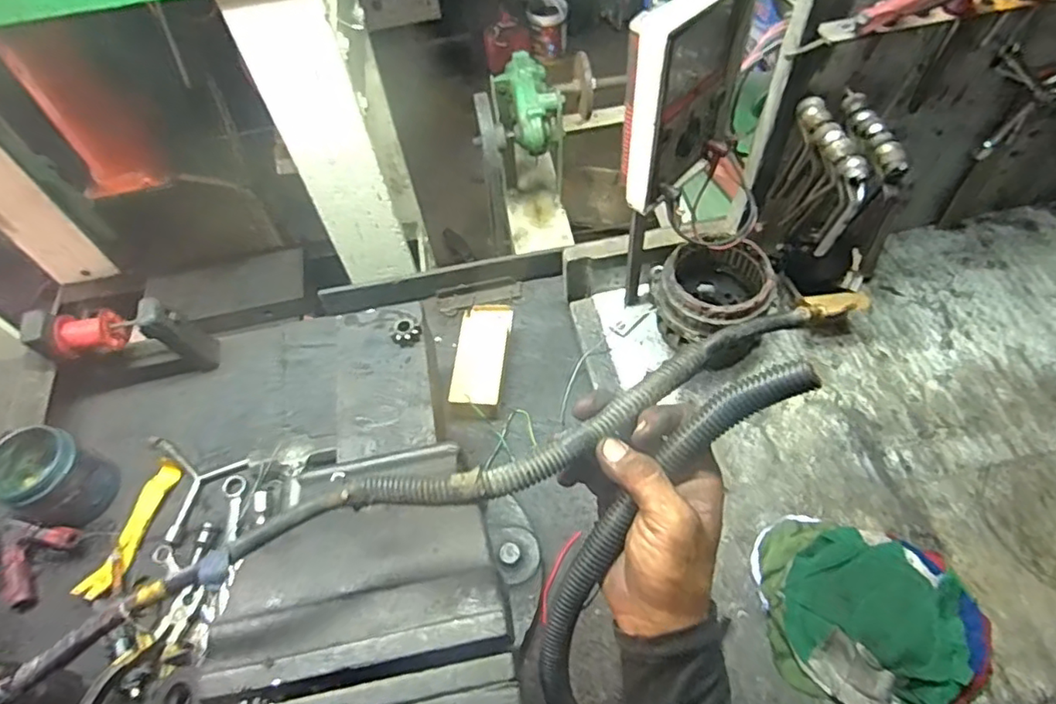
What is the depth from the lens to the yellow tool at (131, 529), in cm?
70.4
